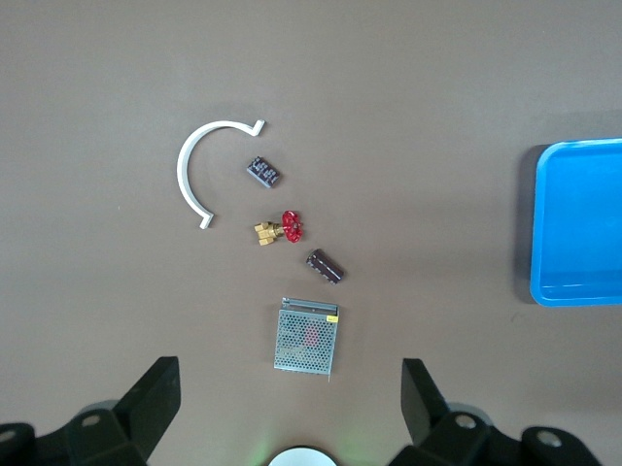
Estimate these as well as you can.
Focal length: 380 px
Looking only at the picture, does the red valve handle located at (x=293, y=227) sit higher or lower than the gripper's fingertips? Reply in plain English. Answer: In the picture, the red valve handle located at (x=293, y=227) appears higher than the gripper's fingertips.
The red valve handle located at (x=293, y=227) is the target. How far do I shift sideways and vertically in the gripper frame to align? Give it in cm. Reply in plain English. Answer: Move the gripper 2.4 centimeters left and 3.9 centimeters up.
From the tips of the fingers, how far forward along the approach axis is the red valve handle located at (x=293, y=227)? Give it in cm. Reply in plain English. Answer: It's 43.6 centimeters.
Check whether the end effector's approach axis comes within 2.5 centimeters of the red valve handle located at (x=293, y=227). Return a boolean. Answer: False
